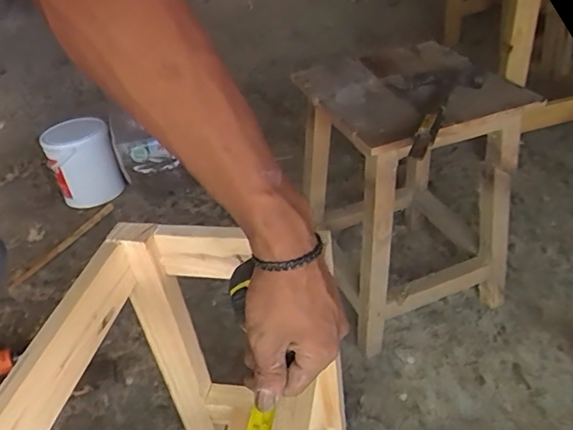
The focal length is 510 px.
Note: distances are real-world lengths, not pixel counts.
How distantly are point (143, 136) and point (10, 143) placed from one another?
0.866m

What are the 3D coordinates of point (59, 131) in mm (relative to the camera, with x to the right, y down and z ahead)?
(-621, -228, 1407)

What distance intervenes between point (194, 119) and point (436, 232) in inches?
39.64

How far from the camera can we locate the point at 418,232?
4.204 feet

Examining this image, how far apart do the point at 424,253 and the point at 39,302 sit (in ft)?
2.956

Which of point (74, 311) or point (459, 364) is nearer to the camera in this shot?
point (74, 311)

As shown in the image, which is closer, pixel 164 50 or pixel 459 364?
pixel 164 50

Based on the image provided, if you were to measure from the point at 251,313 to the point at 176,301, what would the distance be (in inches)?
13.09

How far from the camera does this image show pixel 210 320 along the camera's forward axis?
1.101m

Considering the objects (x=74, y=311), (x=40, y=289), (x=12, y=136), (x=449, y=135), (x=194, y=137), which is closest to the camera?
(x=194, y=137)

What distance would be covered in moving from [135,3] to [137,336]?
0.869m

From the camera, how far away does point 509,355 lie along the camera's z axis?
3.166ft

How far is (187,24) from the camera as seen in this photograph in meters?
0.307

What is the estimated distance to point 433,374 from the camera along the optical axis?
935 millimetres

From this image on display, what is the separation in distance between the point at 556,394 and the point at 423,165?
0.668 m

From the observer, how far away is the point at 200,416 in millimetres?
816

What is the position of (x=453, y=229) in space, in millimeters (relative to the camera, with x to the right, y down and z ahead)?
(347, 30, 1070)

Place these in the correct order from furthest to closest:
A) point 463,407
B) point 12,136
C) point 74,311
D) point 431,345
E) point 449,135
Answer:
point 12,136 → point 431,345 → point 463,407 → point 449,135 → point 74,311

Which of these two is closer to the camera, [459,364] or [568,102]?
[459,364]

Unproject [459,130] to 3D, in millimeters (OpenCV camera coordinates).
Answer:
(264, -129, 783)

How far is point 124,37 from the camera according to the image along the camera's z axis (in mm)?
298

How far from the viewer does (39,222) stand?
1.428m

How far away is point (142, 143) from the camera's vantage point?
135.6 cm
